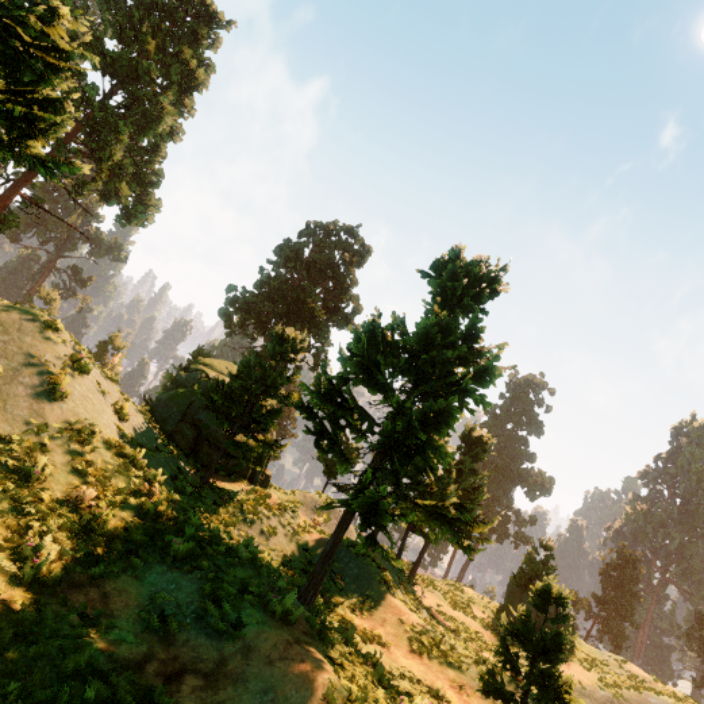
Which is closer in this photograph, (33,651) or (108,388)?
(33,651)

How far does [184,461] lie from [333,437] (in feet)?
21.2

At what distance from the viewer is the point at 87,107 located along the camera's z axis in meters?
27.8

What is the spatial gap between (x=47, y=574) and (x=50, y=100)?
8459mm

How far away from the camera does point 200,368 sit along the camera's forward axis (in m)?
18.4

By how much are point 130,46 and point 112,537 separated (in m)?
33.5

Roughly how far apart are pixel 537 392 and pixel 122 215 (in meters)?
65.3

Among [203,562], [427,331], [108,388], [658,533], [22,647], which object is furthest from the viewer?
[658,533]

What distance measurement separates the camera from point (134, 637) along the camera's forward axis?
251 inches

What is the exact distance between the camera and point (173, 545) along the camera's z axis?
26.6 ft

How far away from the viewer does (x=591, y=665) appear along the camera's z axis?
90.5 feet

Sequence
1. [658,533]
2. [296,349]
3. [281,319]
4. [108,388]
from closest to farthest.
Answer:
1. [108,388]
2. [296,349]
3. [281,319]
4. [658,533]

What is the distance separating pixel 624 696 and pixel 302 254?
37.8m

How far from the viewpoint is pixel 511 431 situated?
2683 inches

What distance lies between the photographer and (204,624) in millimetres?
6966

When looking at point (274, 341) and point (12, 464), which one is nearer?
point (12, 464)

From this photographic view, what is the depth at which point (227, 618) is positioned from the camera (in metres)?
7.22

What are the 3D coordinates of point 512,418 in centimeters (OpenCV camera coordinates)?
(2615, 1083, 6944)

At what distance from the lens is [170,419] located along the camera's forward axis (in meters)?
16.5

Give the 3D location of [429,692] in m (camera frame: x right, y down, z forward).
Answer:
(1.86, 8.19, 10.18)

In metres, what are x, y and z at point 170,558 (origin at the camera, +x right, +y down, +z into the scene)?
(-3.35, 3.84, 8.00)

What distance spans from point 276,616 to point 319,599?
16.4ft
